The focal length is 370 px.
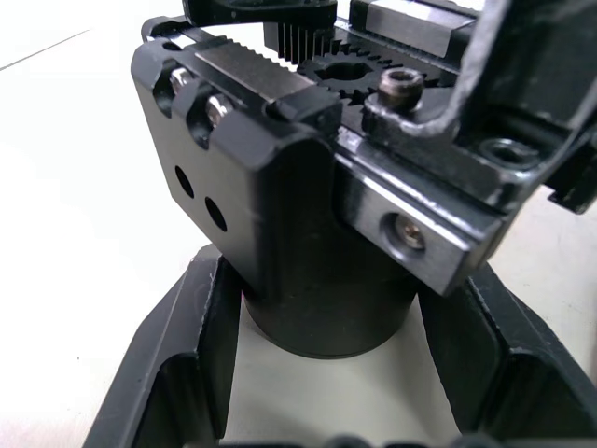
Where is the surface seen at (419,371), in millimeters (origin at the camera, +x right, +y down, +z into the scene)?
(30, 37, 91)

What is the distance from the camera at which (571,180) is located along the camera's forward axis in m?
0.062

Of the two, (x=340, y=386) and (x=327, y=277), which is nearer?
(x=327, y=277)

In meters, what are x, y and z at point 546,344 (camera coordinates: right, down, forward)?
(0.039, 0.020, 0.058)

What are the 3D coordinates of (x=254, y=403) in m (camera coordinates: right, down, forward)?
(-0.011, 0.043, 0.087)

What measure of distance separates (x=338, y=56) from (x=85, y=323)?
91 millimetres

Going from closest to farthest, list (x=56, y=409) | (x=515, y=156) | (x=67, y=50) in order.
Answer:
1. (x=515, y=156)
2. (x=56, y=409)
3. (x=67, y=50)

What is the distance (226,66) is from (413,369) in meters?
0.080

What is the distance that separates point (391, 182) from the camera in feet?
0.174

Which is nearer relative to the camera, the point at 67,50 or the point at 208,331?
the point at 208,331

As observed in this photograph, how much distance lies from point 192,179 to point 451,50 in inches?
2.17

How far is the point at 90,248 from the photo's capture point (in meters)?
0.112

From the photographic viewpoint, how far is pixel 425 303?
80mm

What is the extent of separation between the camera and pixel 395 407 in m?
0.086

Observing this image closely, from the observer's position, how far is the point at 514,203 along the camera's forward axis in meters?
0.053

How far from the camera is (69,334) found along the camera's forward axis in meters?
0.095

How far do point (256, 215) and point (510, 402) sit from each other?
5.2cm

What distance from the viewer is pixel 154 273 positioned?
10.6 centimetres

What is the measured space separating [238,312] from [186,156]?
0.116 ft

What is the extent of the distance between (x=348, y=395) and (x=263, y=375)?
2.1cm

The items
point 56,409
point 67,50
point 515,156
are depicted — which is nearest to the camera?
point 515,156

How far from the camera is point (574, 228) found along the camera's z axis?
0.121 metres

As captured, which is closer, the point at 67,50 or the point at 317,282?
the point at 317,282
